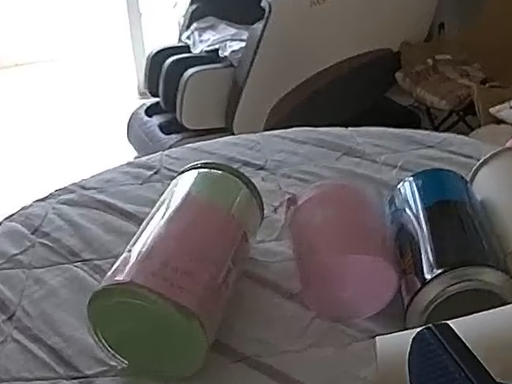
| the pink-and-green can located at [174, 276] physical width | 61 millimetres |
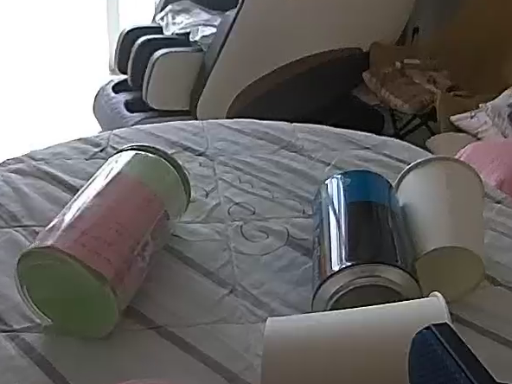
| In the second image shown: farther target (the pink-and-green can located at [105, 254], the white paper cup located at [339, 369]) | the pink-and-green can |
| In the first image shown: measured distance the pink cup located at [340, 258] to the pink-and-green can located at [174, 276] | 94 millimetres |
